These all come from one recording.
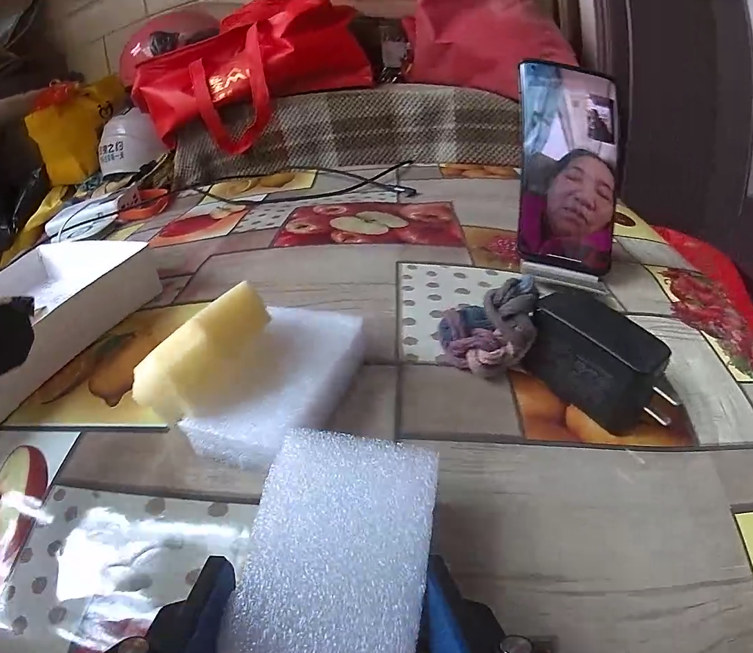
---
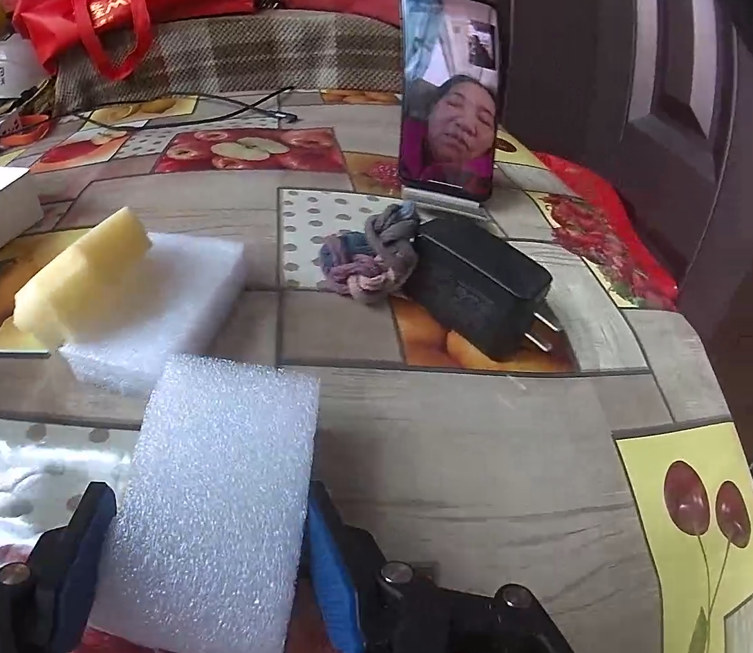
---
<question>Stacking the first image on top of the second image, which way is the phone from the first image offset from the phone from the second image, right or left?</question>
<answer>right</answer>
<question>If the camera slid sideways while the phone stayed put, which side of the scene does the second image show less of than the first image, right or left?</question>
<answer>left</answer>
